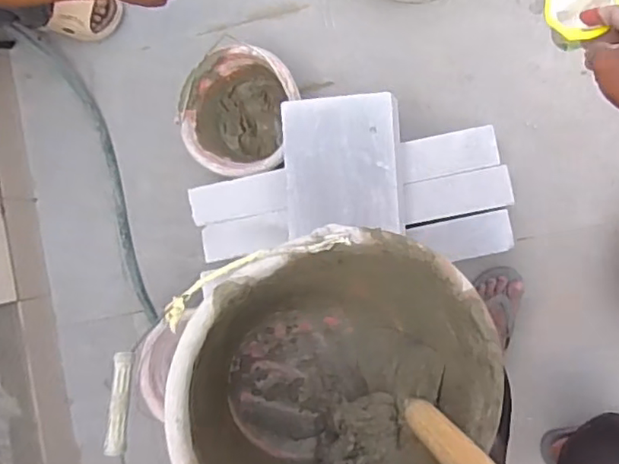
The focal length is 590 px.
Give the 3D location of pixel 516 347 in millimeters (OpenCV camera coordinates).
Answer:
(445, 244, 1208)

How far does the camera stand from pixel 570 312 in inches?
44.47

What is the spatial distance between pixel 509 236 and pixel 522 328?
28.3 cm

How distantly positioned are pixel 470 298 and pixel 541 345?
0.719m

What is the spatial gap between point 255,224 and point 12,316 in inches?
25.74

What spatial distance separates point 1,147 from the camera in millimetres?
1427

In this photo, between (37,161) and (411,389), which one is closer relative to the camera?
(411,389)

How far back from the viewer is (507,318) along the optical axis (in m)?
1.143

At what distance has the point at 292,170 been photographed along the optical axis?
3.395ft

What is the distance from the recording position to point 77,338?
1507mm

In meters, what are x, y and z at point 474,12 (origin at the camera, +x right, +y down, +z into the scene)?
(0.361, -0.475, 1.198)

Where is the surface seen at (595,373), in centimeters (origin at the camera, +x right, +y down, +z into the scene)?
(58.3, 28.6, 112.9)

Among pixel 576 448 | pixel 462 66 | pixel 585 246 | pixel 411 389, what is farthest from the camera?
pixel 462 66

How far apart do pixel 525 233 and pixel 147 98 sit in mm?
895

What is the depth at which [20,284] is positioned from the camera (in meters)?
1.428

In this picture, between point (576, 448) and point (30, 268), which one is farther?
point (30, 268)

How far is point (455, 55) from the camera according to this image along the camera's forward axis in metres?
1.221

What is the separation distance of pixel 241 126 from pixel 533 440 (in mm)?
898

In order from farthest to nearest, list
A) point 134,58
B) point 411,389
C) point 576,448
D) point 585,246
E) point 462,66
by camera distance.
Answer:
1. point 134,58
2. point 462,66
3. point 585,246
4. point 576,448
5. point 411,389

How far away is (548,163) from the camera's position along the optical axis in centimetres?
113.2

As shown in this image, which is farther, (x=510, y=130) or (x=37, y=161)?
(x=37, y=161)

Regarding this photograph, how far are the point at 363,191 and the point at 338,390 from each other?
396mm

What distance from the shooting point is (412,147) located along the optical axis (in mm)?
1032
